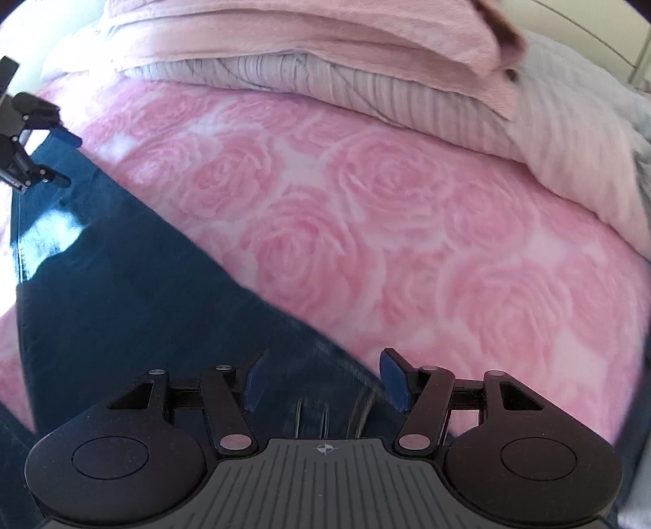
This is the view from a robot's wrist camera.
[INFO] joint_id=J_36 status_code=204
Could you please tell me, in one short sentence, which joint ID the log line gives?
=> The joint ID in the log line is J_36.
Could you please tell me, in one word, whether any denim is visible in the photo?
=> Yes
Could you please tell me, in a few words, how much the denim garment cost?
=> Can't tell from the photo
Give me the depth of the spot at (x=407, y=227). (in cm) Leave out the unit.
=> 27.7
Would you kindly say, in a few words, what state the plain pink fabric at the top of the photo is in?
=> Folded
